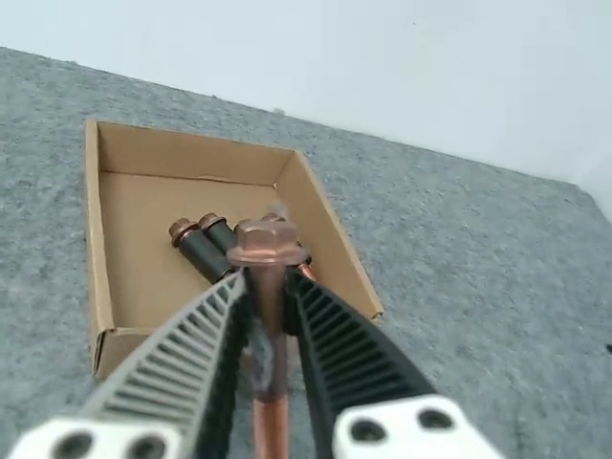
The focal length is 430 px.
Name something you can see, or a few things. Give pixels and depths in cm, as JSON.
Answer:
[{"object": "plain white wall", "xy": [402, 67], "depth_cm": 48.0}, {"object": "tilted copper flange-headed bolt", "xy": [269, 251], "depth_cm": 11.7}]

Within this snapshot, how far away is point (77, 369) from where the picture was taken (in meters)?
0.20

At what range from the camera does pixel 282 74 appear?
1.475 feet

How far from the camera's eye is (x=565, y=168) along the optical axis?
0.69 m

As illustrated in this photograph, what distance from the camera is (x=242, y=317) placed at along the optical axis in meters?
0.11

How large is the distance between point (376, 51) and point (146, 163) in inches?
10.94

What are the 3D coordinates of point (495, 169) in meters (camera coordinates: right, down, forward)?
(0.272, -0.088, 0.620)

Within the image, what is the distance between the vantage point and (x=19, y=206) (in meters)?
0.26

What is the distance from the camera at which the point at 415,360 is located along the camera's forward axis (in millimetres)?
298

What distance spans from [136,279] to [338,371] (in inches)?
7.66

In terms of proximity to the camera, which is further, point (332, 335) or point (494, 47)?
point (494, 47)

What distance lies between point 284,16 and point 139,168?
0.21 metres

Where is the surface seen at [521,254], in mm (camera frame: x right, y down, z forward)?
(236, 26, 473)

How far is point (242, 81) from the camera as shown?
0.44m

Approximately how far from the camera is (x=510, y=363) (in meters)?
0.34

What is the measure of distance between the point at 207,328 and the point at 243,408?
0.14 meters

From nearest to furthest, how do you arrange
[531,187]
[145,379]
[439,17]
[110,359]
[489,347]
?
1. [145,379]
2. [110,359]
3. [489,347]
4. [439,17]
5. [531,187]

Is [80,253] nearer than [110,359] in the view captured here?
No
